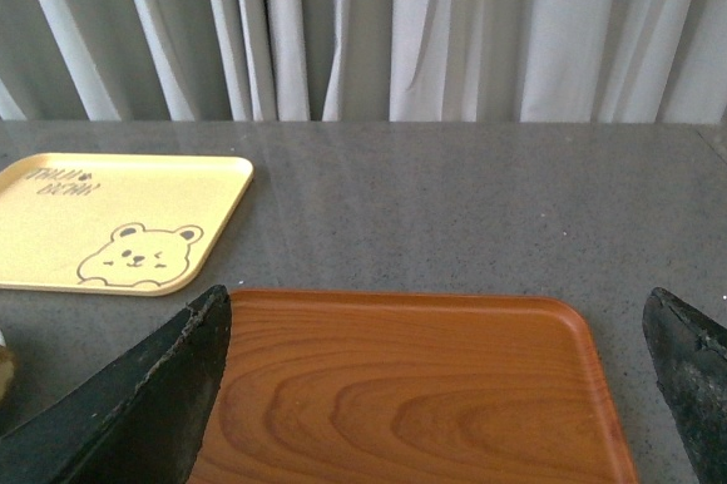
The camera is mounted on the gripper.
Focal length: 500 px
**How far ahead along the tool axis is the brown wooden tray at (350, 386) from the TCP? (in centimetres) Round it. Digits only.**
16

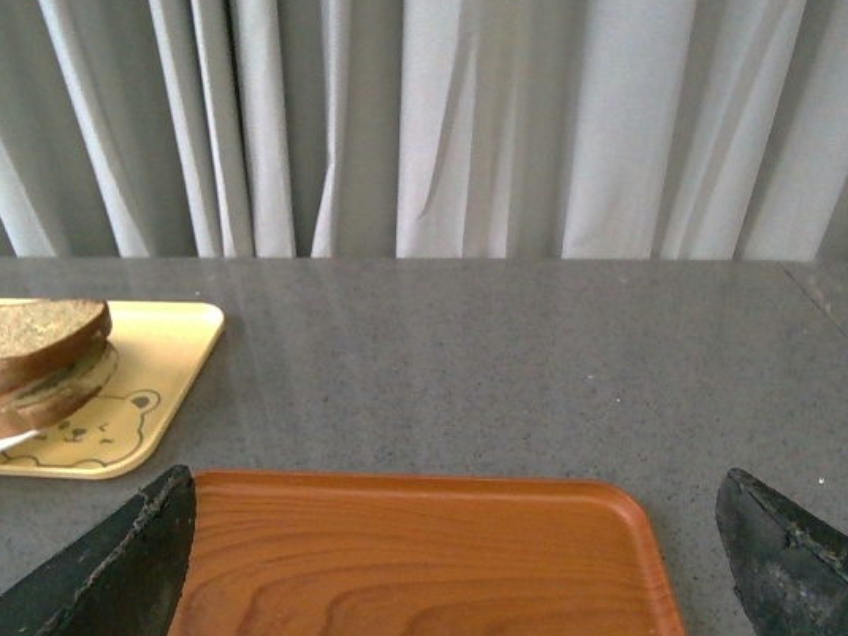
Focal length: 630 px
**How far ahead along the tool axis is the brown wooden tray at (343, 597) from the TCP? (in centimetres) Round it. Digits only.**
16

